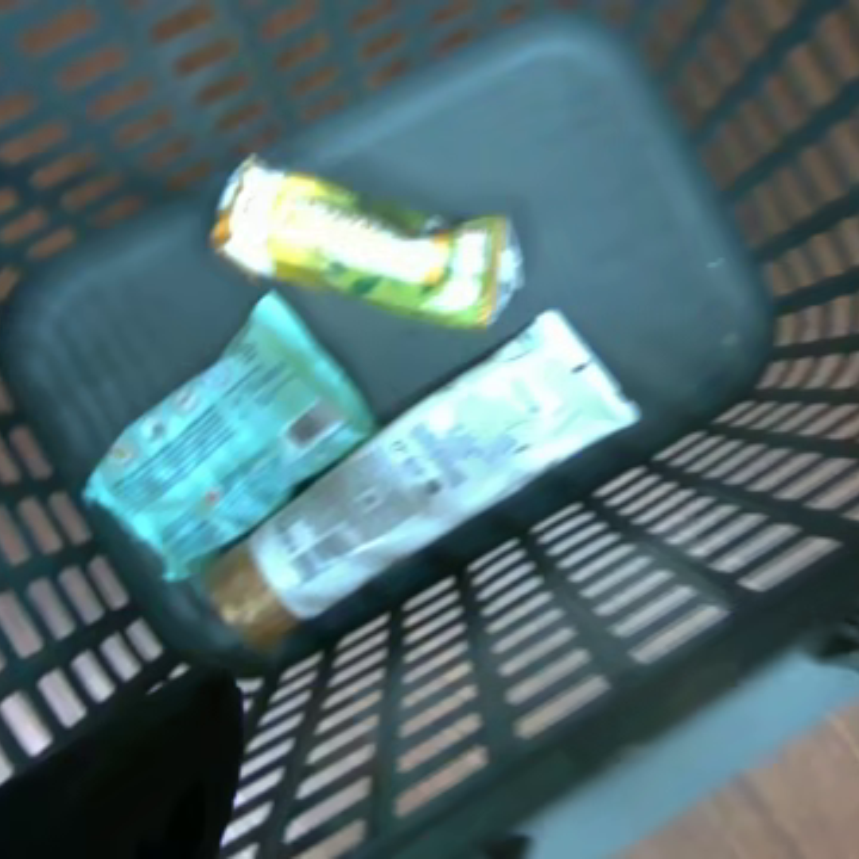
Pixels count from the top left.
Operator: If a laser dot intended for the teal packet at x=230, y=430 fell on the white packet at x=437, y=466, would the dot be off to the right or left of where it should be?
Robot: right
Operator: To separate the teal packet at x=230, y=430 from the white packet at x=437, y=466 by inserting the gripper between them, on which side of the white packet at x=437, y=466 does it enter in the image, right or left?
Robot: left
